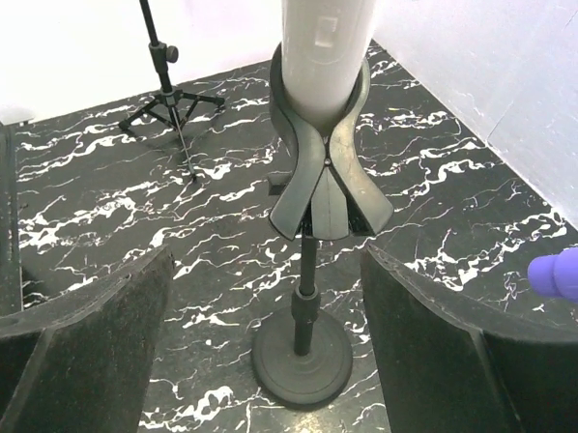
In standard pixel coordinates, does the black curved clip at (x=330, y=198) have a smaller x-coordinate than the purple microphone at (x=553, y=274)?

Yes.

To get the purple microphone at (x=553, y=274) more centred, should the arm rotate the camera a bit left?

No.

